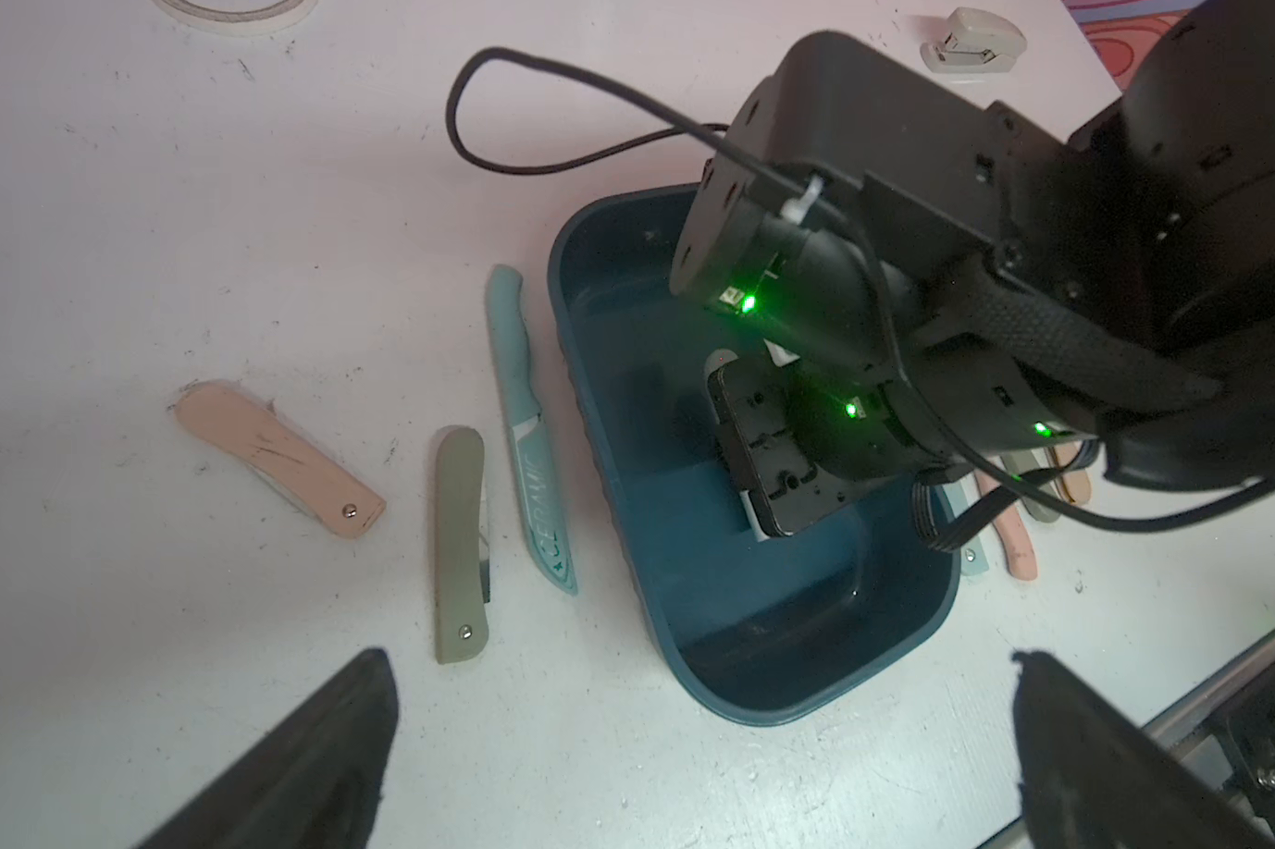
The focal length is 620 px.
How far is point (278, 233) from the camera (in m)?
0.326
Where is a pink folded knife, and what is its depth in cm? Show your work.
Location: (282, 454)
Endpoints: (184, 386), (376, 520)
Size in the image = √((376 − 184)² + (520 − 386)²) = 234 px
Real size ≈ 10.4 cm
Depth = focal length × real size / size in the image = 620 × 10.4 / 234 = 27.6 cm
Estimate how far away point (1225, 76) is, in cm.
12.2
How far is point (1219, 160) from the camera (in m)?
0.120
